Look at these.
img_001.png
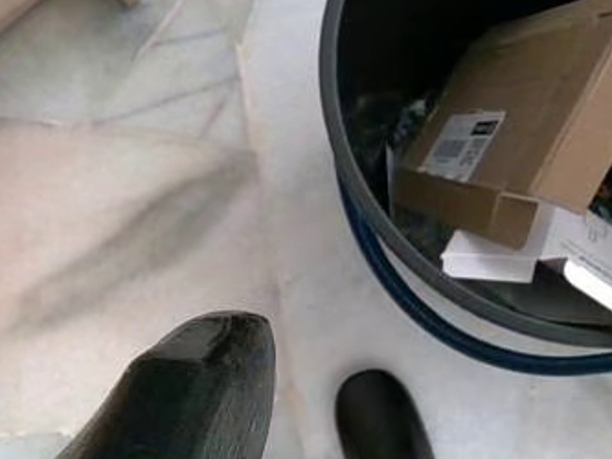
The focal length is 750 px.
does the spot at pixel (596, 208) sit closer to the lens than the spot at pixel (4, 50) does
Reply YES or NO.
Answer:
YES.
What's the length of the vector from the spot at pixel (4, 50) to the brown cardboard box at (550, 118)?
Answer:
521 millimeters.
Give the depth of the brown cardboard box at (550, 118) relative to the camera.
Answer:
408 millimeters.
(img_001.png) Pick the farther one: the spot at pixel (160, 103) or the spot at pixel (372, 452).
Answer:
The spot at pixel (160, 103).
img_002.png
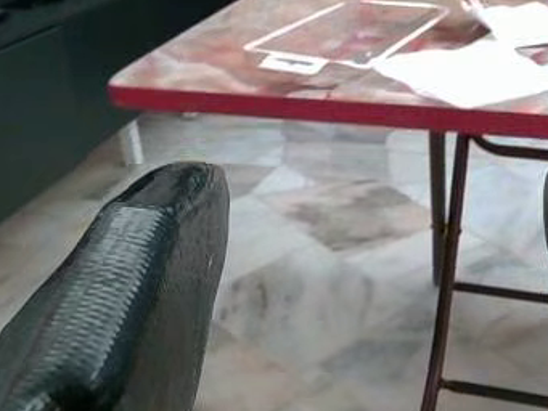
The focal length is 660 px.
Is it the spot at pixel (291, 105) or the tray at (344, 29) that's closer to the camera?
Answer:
The spot at pixel (291, 105).
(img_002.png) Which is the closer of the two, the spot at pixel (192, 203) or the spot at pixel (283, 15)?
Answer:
The spot at pixel (192, 203).
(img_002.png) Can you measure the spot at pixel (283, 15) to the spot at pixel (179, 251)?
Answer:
621 millimeters.
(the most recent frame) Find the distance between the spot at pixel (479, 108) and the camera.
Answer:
416 millimeters.
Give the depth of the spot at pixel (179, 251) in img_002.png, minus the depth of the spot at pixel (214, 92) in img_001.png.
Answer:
-626 millimeters.
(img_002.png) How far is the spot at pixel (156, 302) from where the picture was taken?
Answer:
68 millimeters.
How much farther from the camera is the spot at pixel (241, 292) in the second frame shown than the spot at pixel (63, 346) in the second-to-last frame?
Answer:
737 millimeters.
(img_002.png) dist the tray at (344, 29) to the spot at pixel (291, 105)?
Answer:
165 millimeters.
